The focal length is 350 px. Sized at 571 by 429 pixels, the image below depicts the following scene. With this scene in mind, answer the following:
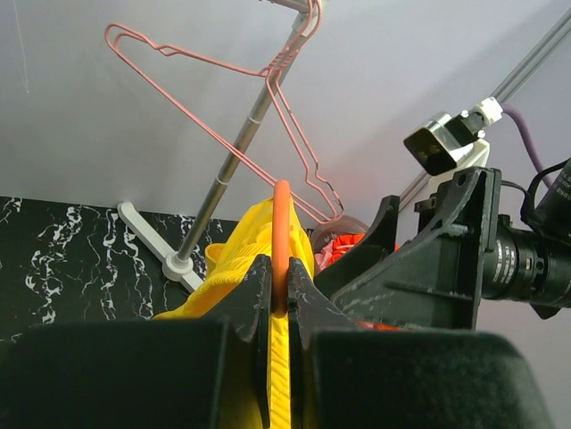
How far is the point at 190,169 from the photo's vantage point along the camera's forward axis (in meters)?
0.751

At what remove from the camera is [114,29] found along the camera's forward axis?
508 mm

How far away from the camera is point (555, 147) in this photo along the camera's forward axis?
79.1 cm

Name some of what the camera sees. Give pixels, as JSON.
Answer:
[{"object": "thin pink wire hanger", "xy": [269, 73]}, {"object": "orange hanger", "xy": [283, 232]}]

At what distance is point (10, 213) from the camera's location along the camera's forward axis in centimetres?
63.2

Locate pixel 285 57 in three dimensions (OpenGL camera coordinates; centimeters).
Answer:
(-0.2, 20.5, -44.3)

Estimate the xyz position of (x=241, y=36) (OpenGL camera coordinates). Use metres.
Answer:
(-0.076, 0.303, -0.577)

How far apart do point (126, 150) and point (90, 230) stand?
177mm

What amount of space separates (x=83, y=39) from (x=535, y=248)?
614 millimetres

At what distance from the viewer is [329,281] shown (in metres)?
0.294

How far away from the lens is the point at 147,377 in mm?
37

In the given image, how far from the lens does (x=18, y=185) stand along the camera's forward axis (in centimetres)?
64.4

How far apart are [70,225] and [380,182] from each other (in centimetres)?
78.5

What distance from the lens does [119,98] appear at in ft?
1.929

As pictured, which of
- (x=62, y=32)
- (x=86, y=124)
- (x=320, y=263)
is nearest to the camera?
(x=62, y=32)

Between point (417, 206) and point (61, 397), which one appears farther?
point (417, 206)

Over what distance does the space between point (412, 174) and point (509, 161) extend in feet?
0.830

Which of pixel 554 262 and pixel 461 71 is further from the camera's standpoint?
pixel 461 71
